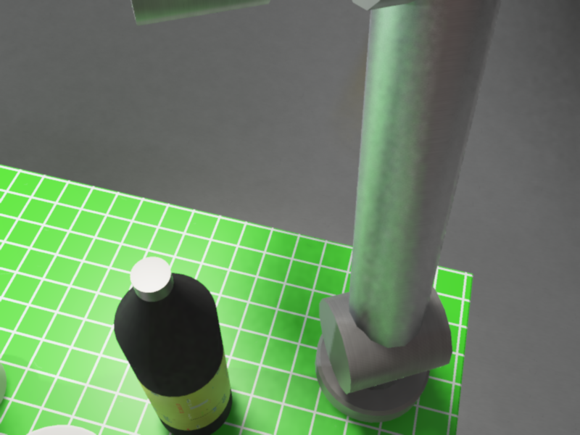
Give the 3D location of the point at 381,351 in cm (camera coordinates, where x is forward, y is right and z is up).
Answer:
(60.5, 9.0, -13.2)

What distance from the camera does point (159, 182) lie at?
1953 millimetres

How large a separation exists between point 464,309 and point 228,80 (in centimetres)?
161.0

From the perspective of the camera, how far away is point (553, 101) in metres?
2.19

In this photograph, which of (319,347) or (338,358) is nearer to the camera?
(338,358)

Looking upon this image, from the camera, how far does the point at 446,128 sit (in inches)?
16.09

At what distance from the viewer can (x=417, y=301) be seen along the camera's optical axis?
0.56m

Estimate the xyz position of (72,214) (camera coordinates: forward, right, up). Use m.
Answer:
(0.860, -0.305, 0.004)

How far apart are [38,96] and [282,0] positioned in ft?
3.32

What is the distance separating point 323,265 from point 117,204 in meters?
0.31

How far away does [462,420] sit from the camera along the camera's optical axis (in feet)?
5.12

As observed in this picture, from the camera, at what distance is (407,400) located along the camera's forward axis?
69.1 centimetres

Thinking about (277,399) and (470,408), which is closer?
(277,399)

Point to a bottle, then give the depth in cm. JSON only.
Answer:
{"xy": [175, 348], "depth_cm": 49.6}

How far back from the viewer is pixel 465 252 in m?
1.83

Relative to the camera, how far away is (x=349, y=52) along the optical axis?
7.570 ft

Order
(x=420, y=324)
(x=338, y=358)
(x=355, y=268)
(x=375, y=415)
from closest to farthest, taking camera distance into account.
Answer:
(x=355, y=268) → (x=420, y=324) → (x=338, y=358) → (x=375, y=415)

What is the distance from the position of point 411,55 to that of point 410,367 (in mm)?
358
